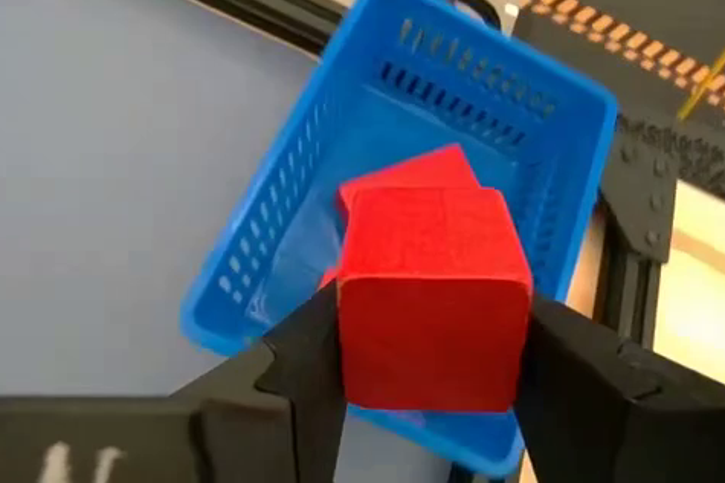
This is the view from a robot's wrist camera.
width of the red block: 31 millimeters.
